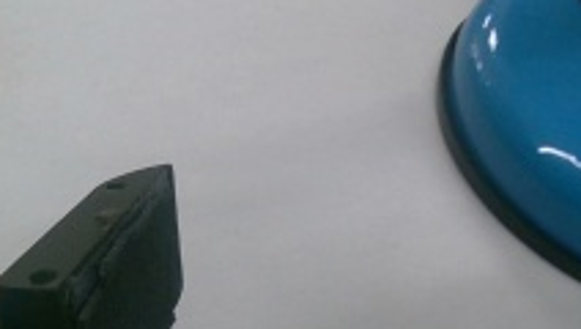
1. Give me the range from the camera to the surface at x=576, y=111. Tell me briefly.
15 cm from the camera.
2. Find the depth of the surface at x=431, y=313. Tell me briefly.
It's about 14 cm away.
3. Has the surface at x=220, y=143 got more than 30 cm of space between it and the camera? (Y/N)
N.
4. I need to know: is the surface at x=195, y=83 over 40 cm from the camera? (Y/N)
N.
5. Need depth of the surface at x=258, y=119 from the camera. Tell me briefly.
The depth is 18 cm.
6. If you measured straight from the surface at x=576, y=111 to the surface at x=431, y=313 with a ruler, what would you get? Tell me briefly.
Around 7 cm, point to point.
